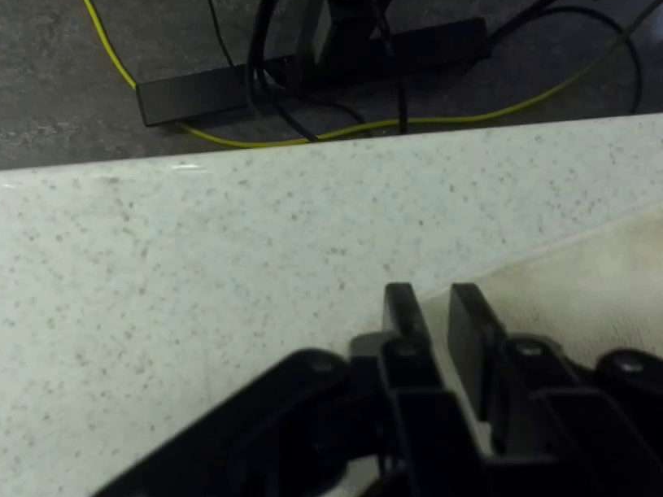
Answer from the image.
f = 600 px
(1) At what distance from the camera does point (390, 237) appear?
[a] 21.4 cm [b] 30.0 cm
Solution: [a] 21.4 cm
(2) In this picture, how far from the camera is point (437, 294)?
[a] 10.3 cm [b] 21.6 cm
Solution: [b] 21.6 cm
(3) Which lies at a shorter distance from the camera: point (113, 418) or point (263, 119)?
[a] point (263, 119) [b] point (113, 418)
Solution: [b] point (113, 418)
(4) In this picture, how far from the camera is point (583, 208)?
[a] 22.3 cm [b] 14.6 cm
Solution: [a] 22.3 cm
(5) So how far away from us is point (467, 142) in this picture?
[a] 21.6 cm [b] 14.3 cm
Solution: [a] 21.6 cm
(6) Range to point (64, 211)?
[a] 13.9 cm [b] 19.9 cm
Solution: [b] 19.9 cm
